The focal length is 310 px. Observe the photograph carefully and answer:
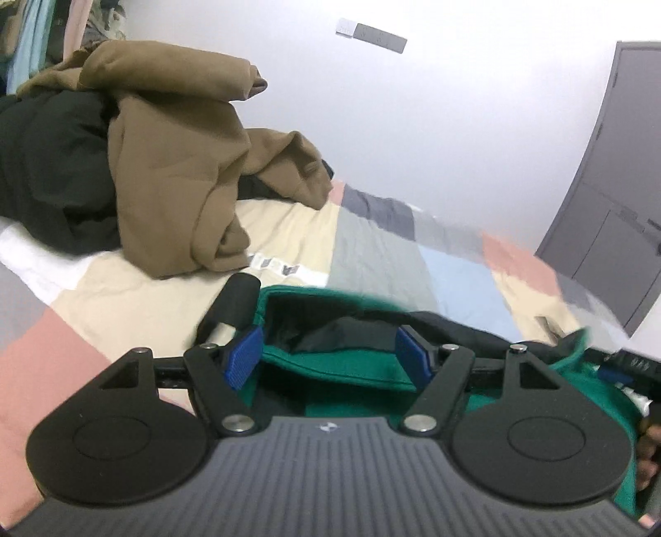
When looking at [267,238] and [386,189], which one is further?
[386,189]

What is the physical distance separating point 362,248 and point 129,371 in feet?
1.420

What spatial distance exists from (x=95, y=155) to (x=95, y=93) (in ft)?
0.315

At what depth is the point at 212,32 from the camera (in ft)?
3.859

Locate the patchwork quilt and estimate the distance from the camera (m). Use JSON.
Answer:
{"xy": [372, 256], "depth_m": 0.479}

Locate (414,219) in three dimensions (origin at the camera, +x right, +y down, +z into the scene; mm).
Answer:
(184, -96, 649)

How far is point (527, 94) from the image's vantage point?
122.3 centimetres

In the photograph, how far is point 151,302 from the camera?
25.9 cm

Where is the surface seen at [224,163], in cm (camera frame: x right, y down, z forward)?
(-13.7, -13.1, 37.2)

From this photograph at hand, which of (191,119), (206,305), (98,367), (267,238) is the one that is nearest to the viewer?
(98,367)

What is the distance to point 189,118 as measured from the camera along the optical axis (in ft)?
1.133

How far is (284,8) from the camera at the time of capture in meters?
1.107

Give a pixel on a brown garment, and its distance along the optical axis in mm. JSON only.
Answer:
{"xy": [178, 165], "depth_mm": 324}

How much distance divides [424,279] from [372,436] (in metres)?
0.442

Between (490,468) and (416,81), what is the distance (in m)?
1.597

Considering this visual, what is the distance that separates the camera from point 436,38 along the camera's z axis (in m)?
1.138

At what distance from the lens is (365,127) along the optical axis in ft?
4.716

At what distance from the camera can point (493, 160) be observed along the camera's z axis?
1.453 metres

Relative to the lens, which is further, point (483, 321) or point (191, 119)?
point (483, 321)
